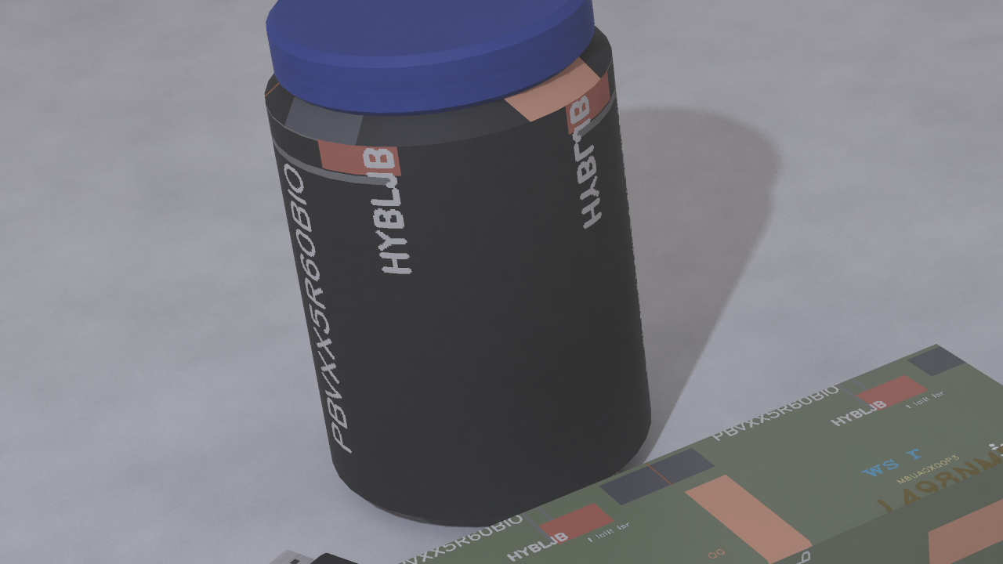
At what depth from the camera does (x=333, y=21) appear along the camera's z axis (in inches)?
21.70

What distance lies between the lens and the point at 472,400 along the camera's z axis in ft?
1.851

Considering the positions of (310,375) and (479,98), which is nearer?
(479,98)

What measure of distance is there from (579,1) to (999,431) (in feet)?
0.451

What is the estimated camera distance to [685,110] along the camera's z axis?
79.1cm

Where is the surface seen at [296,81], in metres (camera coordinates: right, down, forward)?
(-0.047, -0.046, 0.545)

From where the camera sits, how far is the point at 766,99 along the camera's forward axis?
2.594 ft

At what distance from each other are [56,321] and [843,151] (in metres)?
0.252

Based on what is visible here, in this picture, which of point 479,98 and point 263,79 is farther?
point 263,79

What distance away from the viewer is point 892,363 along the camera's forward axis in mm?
563

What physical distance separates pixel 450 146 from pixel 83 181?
0.298m

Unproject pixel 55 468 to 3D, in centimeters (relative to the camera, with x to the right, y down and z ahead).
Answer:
(-12.1, 5.0, 63.9)

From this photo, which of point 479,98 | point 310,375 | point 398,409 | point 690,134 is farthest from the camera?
point 690,134

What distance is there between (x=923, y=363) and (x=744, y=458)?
0.185 ft

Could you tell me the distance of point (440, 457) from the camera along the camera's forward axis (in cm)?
57.3

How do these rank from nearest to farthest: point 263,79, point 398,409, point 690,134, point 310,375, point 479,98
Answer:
1. point 479,98
2. point 398,409
3. point 310,375
4. point 690,134
5. point 263,79

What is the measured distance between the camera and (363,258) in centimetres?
55.2

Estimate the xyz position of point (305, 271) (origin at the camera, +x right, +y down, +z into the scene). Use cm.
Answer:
(-4.8, -0.3, 57.3)

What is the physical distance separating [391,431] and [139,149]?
0.904ft

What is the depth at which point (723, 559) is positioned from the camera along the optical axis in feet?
1.647

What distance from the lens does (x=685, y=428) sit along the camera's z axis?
0.617m

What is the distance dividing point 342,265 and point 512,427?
0.057 metres
